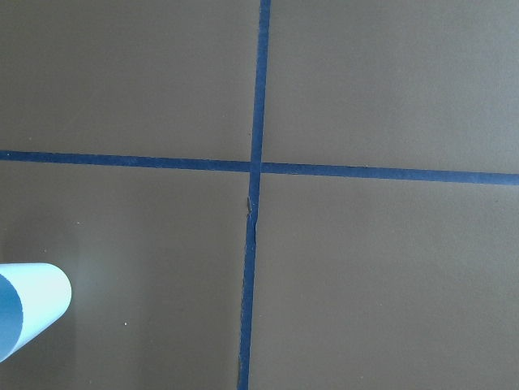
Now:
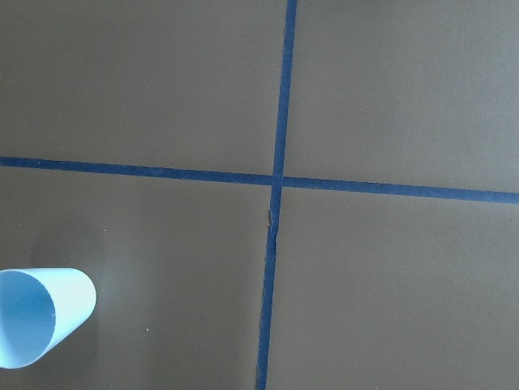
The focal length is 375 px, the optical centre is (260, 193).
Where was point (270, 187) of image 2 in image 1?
[248, 173]
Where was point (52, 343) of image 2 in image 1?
[20, 341]
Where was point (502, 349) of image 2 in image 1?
[489, 334]
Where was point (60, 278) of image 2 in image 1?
[29, 273]
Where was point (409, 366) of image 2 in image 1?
[395, 353]
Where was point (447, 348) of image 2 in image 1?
[433, 334]
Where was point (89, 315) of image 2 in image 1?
[65, 310]
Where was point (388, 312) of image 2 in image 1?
[372, 299]
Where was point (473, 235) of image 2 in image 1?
[459, 218]
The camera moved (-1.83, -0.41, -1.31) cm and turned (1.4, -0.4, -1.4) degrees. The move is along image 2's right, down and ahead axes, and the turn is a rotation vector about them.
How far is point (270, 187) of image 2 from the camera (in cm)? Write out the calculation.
Match in image 1: (248, 173)
Lens distortion: small
Without the rotation = (248, 173) rotated by (-1.4, 0.4, 1.4) degrees = (251, 182)
Shift in x = 251 - 270 = -19 px
Pixels from centre = 251 - 260 = -9 px
Depth = (focal length * move right - pixels from centre * move ahead) / shift = (375 * (-1.83) - (-9) * (-1.31)) / (-19) = (-686.25 - 11.79) / (-19) = -698.04 / (-19) = 36.7 cm
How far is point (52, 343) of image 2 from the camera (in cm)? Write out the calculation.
Match in image 1: (20, 341)
Lens distortion: small
Without the rotation = (20, 341) rotated by (-1.4, 0.4, 1.4) degrees = (18, 345)
Shift in x = 18 - 52 = -34 px
Pixels from centre = 18 - 260 = -242 px
Depth = (focal length * move right - pixels from centre * move ahead) / shift = (375 * (-1.83) - (-242) * (-1.31)) / (-34) = (-686.25 - 317.02) / (-34) = -1003.27 / (-34) = 29.5 cm
